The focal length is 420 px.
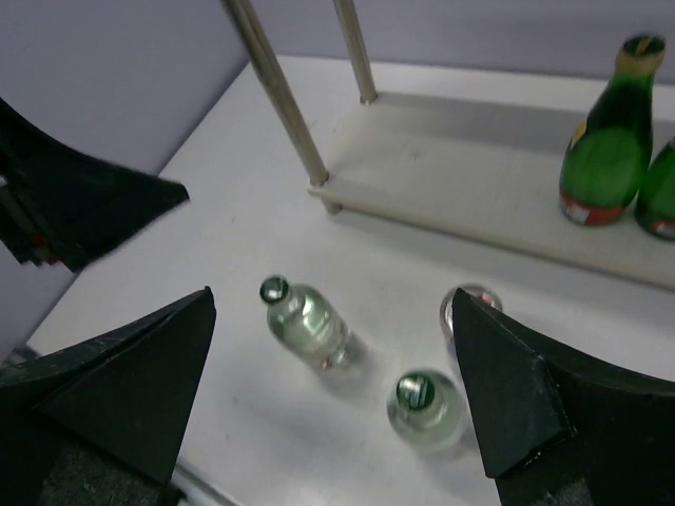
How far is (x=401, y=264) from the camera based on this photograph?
53.3 cm

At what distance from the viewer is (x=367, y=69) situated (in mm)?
568

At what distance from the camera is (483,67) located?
670 millimetres

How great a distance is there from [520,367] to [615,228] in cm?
39.9

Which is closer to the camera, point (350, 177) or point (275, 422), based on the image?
point (275, 422)

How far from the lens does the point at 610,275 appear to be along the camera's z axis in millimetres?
453

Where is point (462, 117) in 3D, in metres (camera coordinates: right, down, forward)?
(0.153, -0.176, 0.546)

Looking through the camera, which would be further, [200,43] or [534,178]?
[200,43]

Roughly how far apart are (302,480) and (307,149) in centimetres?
36.9

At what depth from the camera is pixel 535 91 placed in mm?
619

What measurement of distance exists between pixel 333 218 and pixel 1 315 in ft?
1.679

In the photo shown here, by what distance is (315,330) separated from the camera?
15.68 inches

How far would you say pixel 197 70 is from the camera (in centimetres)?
79.7

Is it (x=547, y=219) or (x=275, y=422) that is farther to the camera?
(x=275, y=422)

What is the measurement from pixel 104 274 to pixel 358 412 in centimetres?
48.6

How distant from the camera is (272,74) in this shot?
1.347 feet

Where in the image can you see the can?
(445, 309)

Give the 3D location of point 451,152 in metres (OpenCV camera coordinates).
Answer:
(0.133, -0.124, 0.520)
